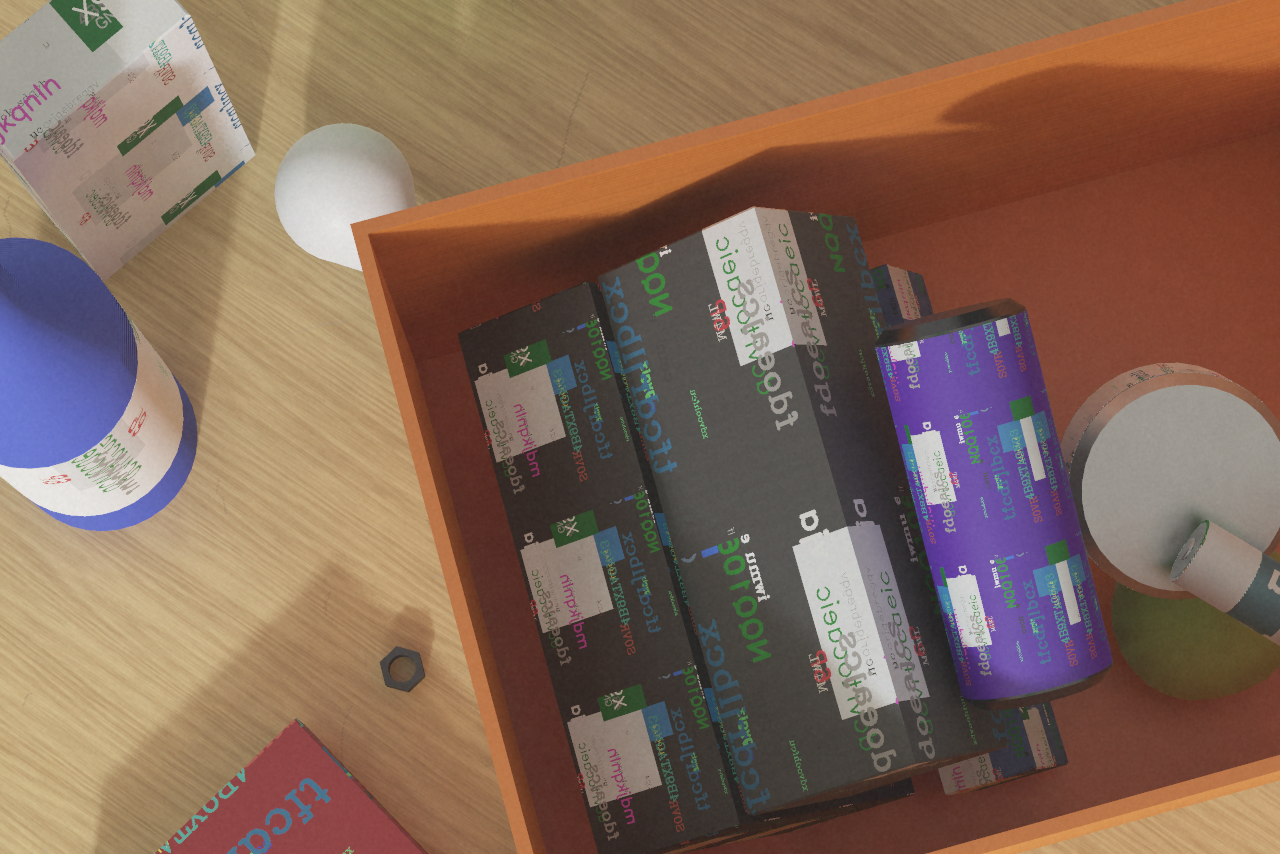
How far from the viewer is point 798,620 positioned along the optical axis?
106.5 cm

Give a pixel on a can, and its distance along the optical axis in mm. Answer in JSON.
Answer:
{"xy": [1170, 470], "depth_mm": 1139}

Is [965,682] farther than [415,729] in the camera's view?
No

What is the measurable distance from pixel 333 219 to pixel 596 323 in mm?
171

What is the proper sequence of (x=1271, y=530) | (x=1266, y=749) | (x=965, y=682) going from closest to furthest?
(x=965, y=682), (x=1271, y=530), (x=1266, y=749)

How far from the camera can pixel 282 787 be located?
1206 millimetres

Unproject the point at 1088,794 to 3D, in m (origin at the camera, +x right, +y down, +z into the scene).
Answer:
(0.178, 0.146, 1.234)

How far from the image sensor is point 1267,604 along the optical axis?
3.674ft

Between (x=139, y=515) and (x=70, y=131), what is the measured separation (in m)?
0.195

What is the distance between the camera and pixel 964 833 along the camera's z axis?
123.1 cm

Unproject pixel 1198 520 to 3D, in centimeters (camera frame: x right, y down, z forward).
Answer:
(20.5, 3.4, 114.3)

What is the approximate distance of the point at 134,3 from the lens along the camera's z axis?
110.3cm

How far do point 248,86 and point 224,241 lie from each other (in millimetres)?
67

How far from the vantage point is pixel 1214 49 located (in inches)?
44.24

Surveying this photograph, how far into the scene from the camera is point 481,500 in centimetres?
125.6

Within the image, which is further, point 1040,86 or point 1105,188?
point 1105,188

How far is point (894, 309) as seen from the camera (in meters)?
1.216

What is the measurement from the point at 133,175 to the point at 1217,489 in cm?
42.8
